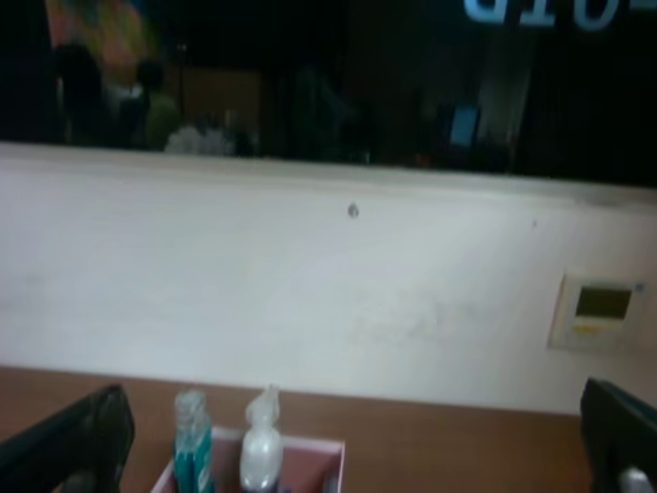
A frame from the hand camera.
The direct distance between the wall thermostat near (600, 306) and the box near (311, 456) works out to 503 mm.
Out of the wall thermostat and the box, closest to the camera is the box.
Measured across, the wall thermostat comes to 133 mm.
